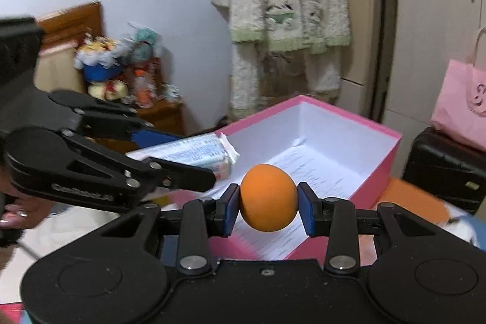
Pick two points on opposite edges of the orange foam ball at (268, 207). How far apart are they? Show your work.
Physical size ≈ 3.8 cm
Endpoints: (268, 164), (268, 231)
Size in pixels = 231 - 164 = 67 px
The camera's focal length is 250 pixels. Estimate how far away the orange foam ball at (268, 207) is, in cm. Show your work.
Depth = focal length · physical size / size in pixels = 250 · 3.8 / 67 = 14.2 cm
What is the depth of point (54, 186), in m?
0.094
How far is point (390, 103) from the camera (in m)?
1.030
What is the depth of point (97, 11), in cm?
95.9
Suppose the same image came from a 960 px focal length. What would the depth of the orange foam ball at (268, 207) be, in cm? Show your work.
Depth = focal length · physical size / size in pixels = 960 · 3.8 / 67 = 54.4 cm
